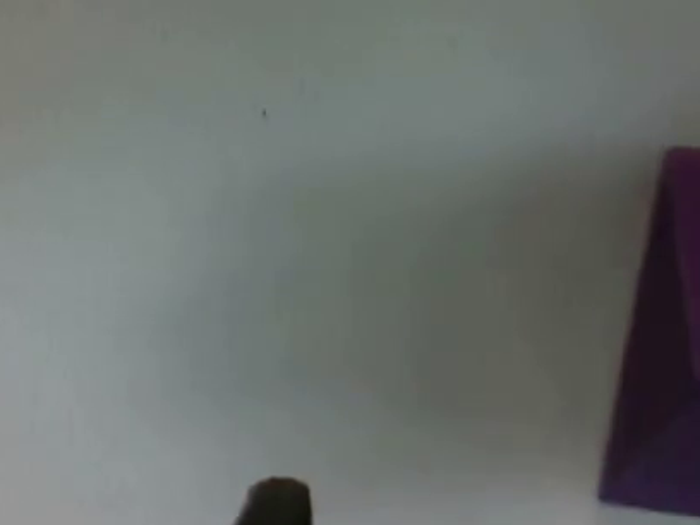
pixel (316, 448) camera range	17.4 cm.
direct distance pixel (268, 273)–pixel (556, 404)	5.3 cm.
d(pixel (392, 168), pixel (446, 184))	0.9 cm.
depth to pixel (687, 234)	16.1 cm.
camera depth of pixel (446, 184)	17.0 cm.
